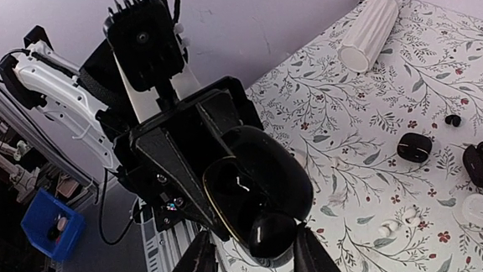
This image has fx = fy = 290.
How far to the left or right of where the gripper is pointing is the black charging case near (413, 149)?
right by 24.1 cm
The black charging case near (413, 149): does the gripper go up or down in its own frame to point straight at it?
down
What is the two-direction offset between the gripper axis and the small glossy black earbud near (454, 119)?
right by 32.4 cm, then down by 10.7 cm
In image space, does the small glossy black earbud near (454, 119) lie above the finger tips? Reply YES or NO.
YES
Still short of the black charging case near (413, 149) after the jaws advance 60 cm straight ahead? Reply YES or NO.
NO
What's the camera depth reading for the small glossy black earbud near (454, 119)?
around 37.3 cm
